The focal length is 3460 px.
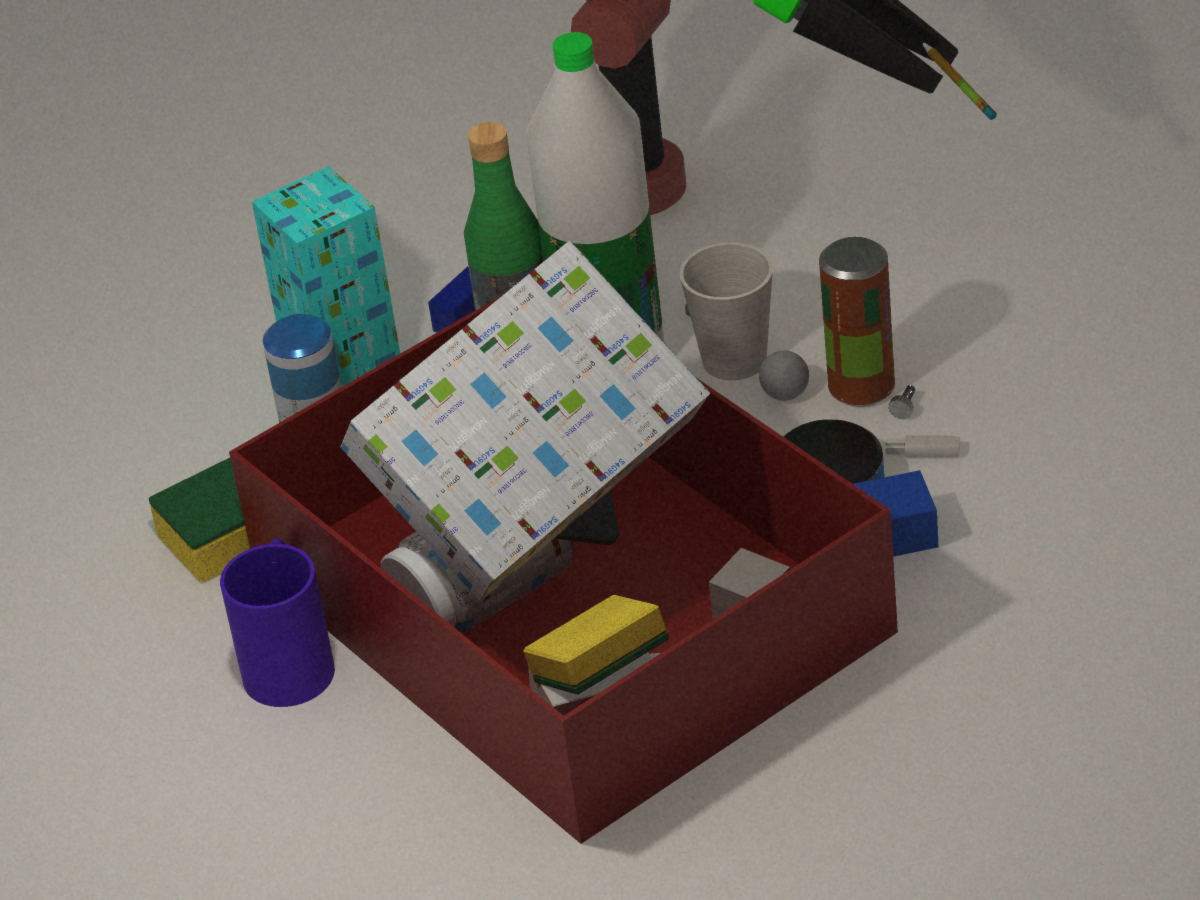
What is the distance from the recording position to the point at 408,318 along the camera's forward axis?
287.9cm

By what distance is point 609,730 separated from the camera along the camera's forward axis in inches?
93.14

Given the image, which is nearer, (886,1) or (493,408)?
(493,408)

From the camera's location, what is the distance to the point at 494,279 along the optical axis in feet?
8.934

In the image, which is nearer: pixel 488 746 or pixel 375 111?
pixel 488 746

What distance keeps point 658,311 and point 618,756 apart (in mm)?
493

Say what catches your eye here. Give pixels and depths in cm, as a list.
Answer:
- ball [784, 375]: 272.1 cm
- box [523, 420]: 246.1 cm

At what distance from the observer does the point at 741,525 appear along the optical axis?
8.650 feet

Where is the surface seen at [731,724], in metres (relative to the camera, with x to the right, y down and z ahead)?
(0.093, 0.195, 2.454)

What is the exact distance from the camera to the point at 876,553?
2.471 meters

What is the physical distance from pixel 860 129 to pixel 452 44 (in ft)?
1.345

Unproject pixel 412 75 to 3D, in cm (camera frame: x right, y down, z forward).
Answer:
(-17.1, -34.1, 315.3)

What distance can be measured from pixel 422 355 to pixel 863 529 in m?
0.408

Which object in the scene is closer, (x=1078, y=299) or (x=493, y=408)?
(x=493, y=408)

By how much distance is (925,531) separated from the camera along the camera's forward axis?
2.587 metres

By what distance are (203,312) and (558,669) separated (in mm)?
643

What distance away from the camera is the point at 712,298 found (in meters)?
2.710

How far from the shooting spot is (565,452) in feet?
8.071
